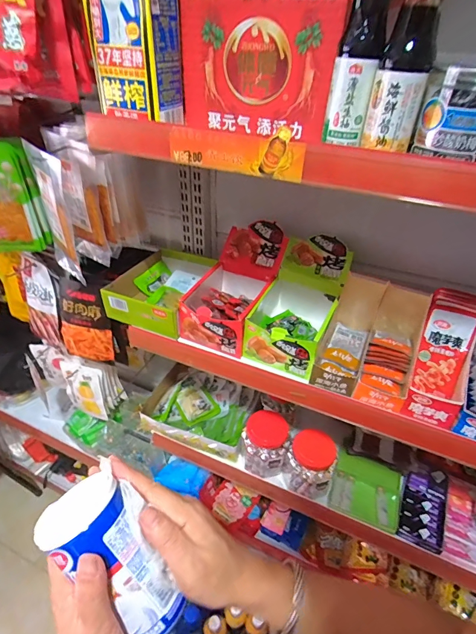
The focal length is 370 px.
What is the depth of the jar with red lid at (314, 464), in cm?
77.2
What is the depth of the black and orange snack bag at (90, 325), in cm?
81.5
